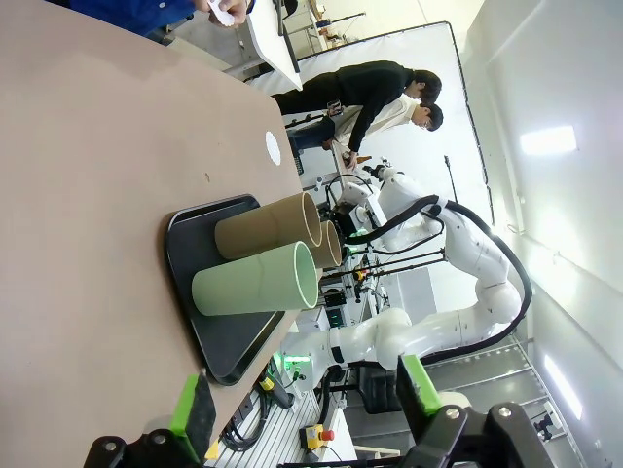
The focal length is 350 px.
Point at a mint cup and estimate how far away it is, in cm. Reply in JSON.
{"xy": [258, 289], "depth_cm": 41.2}
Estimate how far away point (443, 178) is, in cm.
317.4
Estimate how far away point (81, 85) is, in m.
0.314
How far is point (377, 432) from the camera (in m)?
3.018
